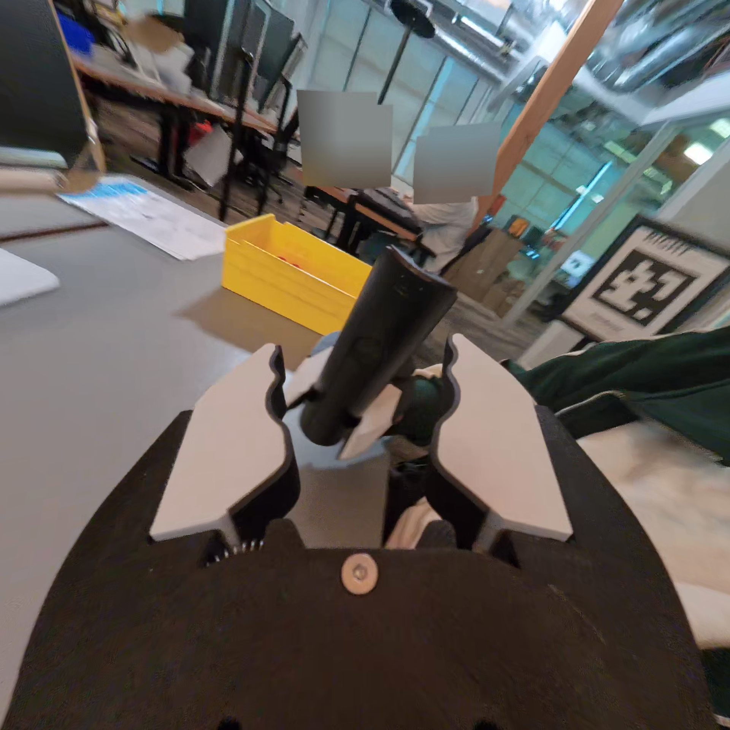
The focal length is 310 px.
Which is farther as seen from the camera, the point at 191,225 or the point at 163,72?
the point at 163,72

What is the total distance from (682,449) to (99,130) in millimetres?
4275

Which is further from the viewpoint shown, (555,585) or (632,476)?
(632,476)

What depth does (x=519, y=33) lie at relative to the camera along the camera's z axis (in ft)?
12.28

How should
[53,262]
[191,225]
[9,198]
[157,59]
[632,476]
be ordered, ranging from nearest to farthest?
[632,476] → [53,262] → [9,198] → [191,225] → [157,59]

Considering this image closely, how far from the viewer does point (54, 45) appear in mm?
292

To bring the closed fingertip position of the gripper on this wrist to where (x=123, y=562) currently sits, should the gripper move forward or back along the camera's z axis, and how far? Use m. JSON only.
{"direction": "back", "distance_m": 0.089}

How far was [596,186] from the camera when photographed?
4.70m

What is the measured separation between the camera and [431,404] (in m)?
0.42

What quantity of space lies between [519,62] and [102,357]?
19.935 ft

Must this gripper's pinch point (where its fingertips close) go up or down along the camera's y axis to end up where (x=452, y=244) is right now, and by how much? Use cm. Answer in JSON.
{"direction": "up", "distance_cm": 80.9}

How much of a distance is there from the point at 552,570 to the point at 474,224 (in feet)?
9.24

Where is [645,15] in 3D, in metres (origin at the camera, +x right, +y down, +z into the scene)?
(1.937, -2.419, 2.119)

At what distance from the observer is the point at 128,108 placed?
158.63 inches

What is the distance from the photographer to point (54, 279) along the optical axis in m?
0.39

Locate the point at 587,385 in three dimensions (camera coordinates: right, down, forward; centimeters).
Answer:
(26.0, 2.4, 35.7)

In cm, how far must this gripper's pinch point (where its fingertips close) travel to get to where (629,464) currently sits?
30.0

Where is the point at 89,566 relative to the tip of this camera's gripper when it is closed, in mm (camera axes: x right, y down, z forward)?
(-48, 45, -90)

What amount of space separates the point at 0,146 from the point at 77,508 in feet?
1.04

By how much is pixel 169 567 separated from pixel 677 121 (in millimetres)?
4615

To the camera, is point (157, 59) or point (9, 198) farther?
point (157, 59)

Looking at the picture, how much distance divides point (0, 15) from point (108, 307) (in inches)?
10.30

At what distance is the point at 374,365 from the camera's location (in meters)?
0.18

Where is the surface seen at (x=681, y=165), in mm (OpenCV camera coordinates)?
(3384, -2130, 3278)

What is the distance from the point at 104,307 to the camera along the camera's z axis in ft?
1.30

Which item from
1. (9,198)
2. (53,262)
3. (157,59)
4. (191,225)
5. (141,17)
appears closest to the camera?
(53,262)

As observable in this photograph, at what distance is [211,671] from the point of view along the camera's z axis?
0.133 ft
